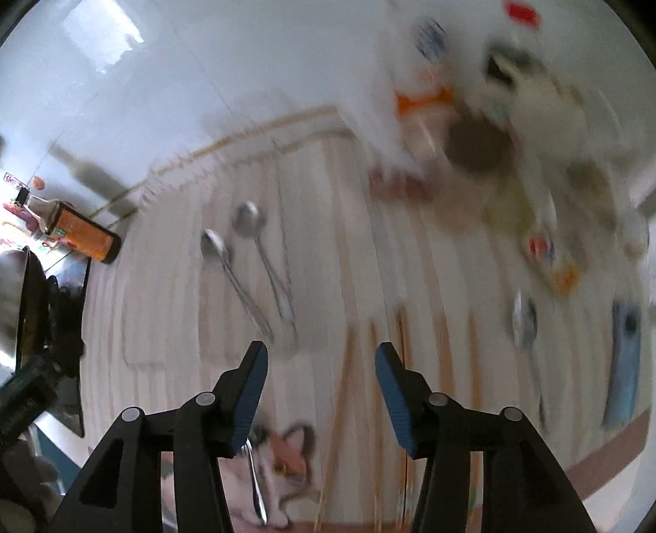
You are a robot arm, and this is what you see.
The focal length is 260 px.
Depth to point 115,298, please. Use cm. 31 centimeters.
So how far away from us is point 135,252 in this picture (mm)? 327 millimeters.
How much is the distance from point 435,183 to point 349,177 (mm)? 92 millimeters.
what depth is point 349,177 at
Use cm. 27 centimeters.
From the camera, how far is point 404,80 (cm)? 16 centimeters.
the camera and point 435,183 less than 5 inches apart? No.
